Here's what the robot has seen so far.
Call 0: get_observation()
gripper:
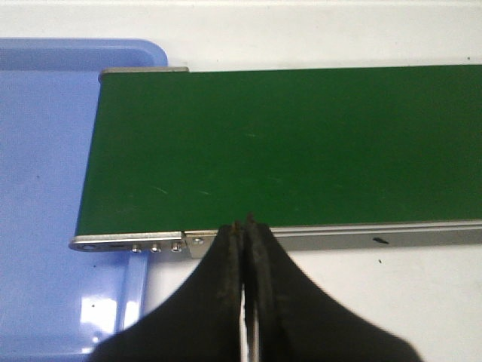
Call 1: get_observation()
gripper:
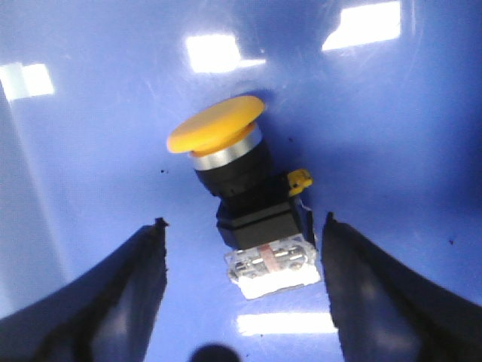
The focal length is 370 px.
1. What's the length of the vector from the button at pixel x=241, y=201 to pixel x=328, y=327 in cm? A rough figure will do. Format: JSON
{"value_cm": 9}
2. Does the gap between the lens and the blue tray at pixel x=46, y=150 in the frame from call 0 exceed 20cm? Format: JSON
{"value": true}
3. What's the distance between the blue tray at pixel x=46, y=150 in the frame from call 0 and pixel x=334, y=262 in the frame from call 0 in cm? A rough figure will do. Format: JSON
{"value_cm": 29}
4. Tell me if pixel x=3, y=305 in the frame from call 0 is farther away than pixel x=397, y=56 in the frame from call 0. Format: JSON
{"value": false}
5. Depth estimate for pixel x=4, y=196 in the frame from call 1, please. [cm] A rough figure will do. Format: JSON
{"value_cm": 18}
